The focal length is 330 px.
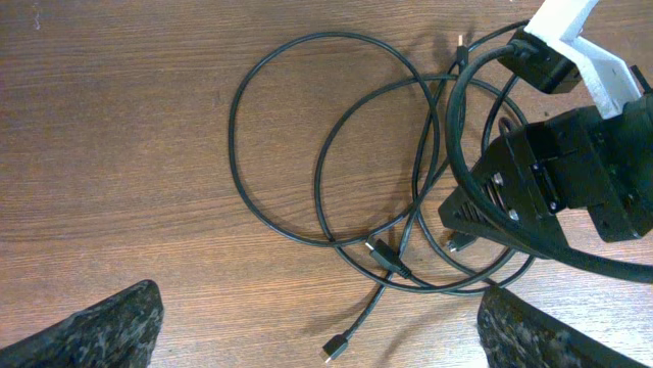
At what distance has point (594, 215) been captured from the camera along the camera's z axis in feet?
0.516

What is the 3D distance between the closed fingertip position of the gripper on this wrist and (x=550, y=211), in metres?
0.131

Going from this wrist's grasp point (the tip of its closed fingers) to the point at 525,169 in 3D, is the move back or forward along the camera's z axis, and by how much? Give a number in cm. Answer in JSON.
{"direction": "forward", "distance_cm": 7.1}

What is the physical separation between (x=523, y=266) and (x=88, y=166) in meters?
0.449

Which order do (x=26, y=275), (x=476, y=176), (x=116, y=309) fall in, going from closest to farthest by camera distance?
(x=116, y=309)
(x=476, y=176)
(x=26, y=275)

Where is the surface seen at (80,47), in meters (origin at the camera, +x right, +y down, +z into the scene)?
(-0.267, -0.148, 0.354)

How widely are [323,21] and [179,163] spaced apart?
0.710ft

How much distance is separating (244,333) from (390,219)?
179 mm

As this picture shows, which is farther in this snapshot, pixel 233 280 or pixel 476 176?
pixel 233 280

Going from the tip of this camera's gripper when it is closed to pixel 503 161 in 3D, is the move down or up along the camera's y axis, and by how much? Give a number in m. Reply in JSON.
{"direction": "up", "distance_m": 0.046}

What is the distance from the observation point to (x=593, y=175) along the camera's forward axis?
154mm

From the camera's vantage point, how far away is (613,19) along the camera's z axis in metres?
0.368

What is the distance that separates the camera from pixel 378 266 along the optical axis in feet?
1.066

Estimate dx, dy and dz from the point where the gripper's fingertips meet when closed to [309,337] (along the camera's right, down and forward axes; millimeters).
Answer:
(-16, 112, 219)

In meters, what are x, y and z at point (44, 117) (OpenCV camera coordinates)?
(-0.295, -0.070, 0.342)

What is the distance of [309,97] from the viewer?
1.147 feet

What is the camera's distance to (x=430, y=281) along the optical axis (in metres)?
0.323

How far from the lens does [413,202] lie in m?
0.328

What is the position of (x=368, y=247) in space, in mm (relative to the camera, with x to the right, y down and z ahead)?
(41, 62, 325)

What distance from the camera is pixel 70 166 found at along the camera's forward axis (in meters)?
0.335

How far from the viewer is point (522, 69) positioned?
0.197m

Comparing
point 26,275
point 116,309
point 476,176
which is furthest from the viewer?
point 26,275

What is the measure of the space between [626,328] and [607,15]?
1.093 ft

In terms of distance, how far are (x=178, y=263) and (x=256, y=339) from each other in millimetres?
106

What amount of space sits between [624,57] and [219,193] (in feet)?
1.512

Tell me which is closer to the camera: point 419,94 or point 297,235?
point 297,235
